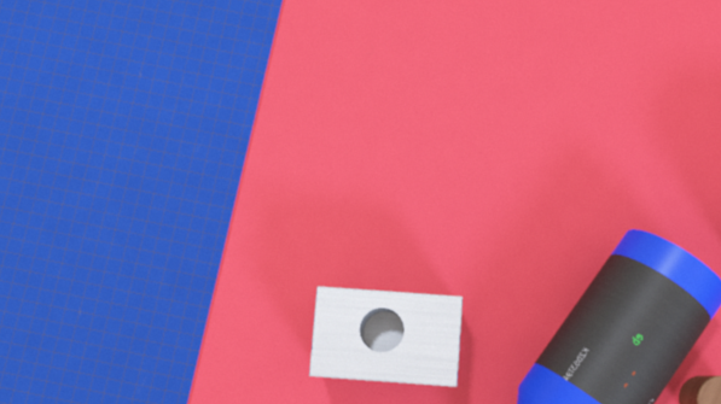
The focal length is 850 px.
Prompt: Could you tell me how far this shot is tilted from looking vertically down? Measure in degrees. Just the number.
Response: 13

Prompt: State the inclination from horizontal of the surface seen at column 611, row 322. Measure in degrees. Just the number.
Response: 27

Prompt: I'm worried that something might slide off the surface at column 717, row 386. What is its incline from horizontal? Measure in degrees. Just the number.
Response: 0

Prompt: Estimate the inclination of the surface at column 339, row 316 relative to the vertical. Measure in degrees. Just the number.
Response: 90

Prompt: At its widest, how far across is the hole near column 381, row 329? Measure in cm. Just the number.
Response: 2.1

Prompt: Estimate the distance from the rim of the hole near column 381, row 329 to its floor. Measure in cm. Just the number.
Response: 2.7

